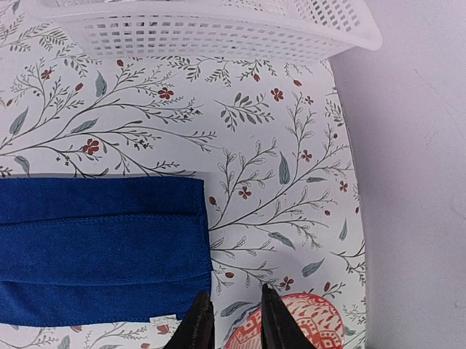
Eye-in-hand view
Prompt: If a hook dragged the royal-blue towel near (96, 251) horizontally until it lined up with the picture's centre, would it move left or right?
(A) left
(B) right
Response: B

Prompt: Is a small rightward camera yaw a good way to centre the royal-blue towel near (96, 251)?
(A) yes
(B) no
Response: B

